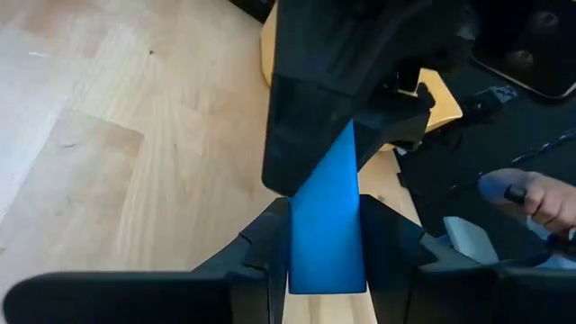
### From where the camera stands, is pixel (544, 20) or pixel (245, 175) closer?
Out of pixel (544, 20) and pixel (245, 175), closest to the camera is pixel (544, 20).

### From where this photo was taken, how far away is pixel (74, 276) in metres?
Pixel (74, 276) sits 0.036 metres from the camera.

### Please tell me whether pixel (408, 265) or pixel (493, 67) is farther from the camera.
Between pixel (408, 265) and pixel (493, 67), the one lying at greater depth is pixel (493, 67).

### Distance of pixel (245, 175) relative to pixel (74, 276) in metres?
The distance separating pixel (74, 276) and pixel (245, 175) is roughly 0.214 metres.

